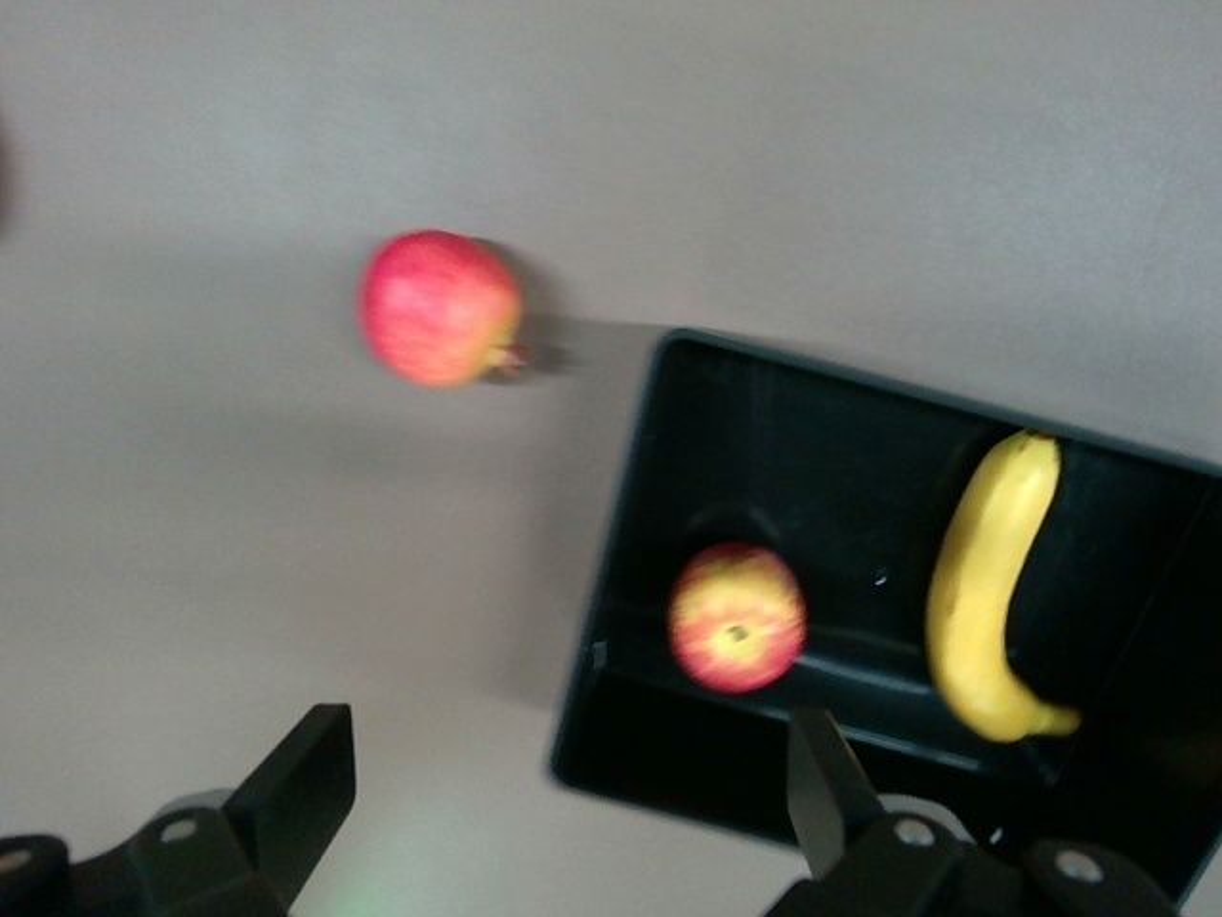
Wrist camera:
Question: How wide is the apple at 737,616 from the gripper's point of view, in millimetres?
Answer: 73 mm

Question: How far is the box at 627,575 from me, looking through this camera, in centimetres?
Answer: 45.2 cm

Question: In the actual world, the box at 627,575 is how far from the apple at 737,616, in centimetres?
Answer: 9.3 cm

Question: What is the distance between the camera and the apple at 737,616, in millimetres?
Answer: 378 mm

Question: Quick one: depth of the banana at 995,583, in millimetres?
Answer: 383 mm

